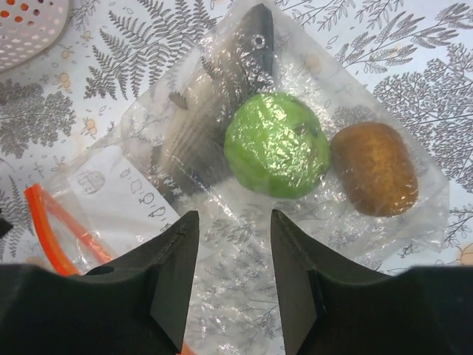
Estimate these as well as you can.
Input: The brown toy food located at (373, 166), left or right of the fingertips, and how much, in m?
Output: right by 0.090 m
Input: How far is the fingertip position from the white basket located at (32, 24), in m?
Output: 0.266 m
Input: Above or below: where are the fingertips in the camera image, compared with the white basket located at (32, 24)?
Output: below
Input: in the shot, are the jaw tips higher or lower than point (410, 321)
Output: higher
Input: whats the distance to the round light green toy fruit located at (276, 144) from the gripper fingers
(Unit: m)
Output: 0.059 m
